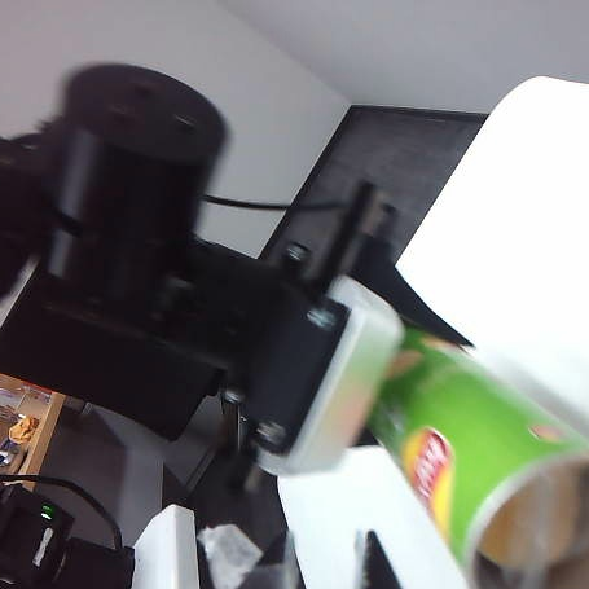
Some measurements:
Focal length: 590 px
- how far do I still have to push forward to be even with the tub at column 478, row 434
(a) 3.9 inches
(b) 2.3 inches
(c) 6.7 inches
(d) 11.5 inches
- (a)
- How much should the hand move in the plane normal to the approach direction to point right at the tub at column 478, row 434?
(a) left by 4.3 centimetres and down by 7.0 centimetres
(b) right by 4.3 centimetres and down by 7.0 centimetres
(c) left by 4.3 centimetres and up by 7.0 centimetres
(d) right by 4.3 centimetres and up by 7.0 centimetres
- (b)
